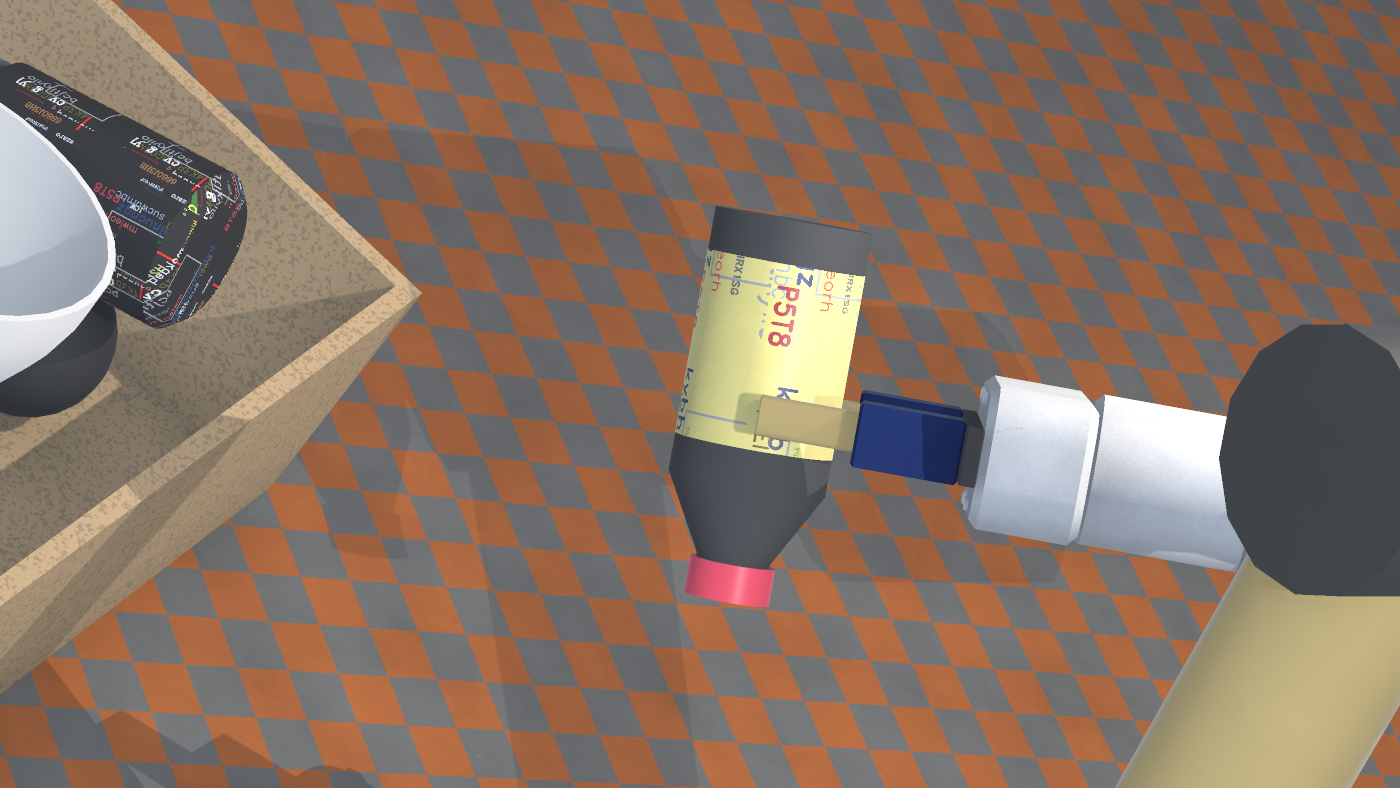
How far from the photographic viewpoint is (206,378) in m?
2.082

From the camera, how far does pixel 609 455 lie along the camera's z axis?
7.326ft

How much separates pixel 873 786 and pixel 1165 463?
16.31 inches

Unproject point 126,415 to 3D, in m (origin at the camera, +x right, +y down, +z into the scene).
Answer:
(-0.225, 0.008, 2.074)

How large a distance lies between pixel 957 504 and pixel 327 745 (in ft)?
1.402

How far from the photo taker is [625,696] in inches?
84.05

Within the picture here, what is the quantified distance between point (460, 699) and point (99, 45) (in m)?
0.292

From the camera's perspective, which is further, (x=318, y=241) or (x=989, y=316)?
(x=989, y=316)

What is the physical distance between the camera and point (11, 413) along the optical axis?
6.610 feet

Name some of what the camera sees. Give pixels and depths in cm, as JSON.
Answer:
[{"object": "bottle", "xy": [745, 354], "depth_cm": 180.6}]

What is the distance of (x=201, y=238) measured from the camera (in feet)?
6.433

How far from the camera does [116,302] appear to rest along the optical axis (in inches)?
77.47

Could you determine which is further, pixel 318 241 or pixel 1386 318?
pixel 1386 318

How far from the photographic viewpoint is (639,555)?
220.0 centimetres

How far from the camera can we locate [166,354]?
2087mm

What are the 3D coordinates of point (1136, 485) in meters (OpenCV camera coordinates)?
(0.149, 0.031, 1.804)

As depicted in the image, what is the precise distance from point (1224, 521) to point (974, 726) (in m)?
0.460

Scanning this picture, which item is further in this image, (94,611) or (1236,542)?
(94,611)
